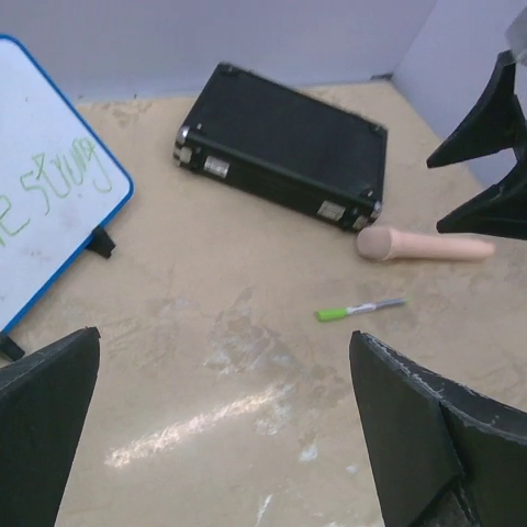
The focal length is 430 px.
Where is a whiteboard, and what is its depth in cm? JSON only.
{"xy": [4, 181], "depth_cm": 41.8}
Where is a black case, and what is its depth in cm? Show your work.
Pixel: (254, 134)
Edge pixels: (191, 109), (382, 187)
Size in the image = sqrt((382 - 191)^2 + (187 - 109)^2) = 206 px
Actual size: about 29.0 cm
Depth = focal length * actual size / size in the image = 430 * 29.0 / 206 = 60.5 cm
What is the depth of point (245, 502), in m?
0.399
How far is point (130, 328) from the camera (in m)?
0.461
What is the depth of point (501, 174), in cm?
77.5
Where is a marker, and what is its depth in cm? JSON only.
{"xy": [326, 315], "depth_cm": 53.3}
